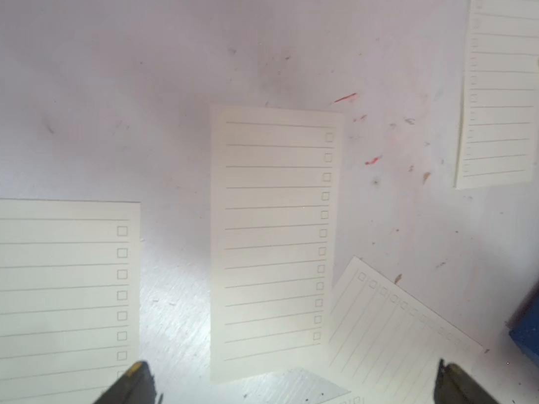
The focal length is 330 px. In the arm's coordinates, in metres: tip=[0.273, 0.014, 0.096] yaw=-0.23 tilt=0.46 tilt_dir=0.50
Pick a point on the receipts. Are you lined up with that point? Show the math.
Receipts: at (272, 241)
Spot straight below the gripper: (234, 269)
Error right in the picture ≈ 0.021 m
Error up in the picture ≈ 0.012 m
Picture right, in the arm's axes = (cos(yaw), sin(yaw)) = (cos(-0.23), sin(-0.23)) = (0.974, -0.228)
Picture up, in the arm's axes = (-sin(yaw), cos(yaw)) = (0.228, 0.974)
Move = error right * picture right + error up * picture up = 0.021 * (0.974, -0.228) + 0.012 * (0.228, 0.974) = (0.023, 0.007) m
Target = tip + move = (0.273, 0.014) + (0.023, 0.007) = (0.296, 0.021) m
Length of the move = sqrt(0.023^2 + 0.007^2) = 0.024 m
Lined up (within 0.02 m)? 0.024 >= 0.02, so no
